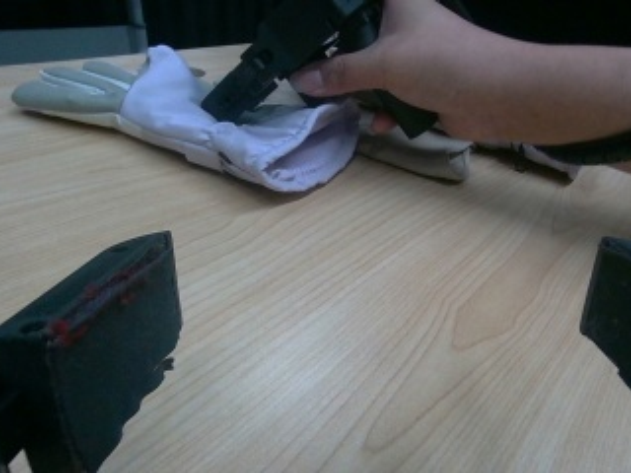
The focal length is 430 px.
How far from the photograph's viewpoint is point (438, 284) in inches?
7.98

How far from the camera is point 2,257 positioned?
0.641 feet

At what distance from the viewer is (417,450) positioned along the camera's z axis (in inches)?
5.26

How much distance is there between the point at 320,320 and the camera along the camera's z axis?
0.584 feet

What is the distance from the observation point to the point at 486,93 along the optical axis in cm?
22.7

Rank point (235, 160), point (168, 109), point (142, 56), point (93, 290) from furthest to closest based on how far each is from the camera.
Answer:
point (142, 56)
point (168, 109)
point (235, 160)
point (93, 290)

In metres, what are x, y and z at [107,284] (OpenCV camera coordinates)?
(-0.032, 0.008, 0.068)

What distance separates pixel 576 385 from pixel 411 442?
0.074m

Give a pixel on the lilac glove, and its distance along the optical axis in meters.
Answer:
[219,129], 0.258 meters

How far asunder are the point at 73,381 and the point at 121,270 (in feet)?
0.062

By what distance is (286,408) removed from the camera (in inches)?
5.64

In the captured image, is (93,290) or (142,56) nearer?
(93,290)

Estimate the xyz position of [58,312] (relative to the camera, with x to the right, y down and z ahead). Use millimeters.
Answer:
(-35, 10, 60)

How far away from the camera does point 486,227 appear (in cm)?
24.9

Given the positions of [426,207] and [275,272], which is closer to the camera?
[275,272]

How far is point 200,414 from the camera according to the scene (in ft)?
0.458

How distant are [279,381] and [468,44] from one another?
19.7cm

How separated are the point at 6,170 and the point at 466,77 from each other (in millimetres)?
266
